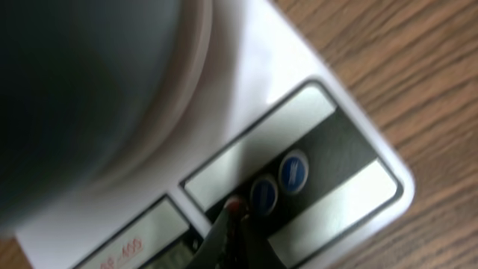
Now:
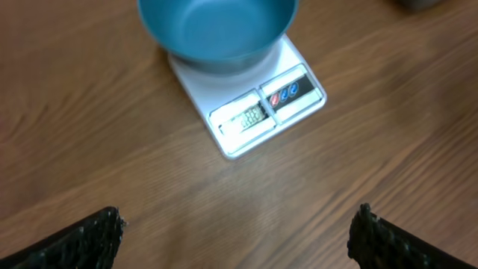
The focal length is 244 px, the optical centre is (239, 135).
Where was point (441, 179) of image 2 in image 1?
out of view
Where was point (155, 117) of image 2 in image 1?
out of view
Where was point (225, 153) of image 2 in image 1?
out of view
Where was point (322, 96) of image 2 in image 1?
[399, 181]
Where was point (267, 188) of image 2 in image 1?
out of view
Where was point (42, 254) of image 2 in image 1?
on the gripper
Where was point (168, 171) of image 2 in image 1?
out of view
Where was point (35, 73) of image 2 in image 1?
out of view
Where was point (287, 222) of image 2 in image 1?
out of view
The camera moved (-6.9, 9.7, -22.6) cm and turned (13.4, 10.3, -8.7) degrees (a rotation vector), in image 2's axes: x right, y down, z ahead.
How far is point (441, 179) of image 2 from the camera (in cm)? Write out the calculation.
In image 1: out of view, so can't triangulate
Depth by eye ~ 30.6 cm
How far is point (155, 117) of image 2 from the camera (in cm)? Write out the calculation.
In image 1: out of view, so can't triangulate
Depth by eye ~ 32.2 cm
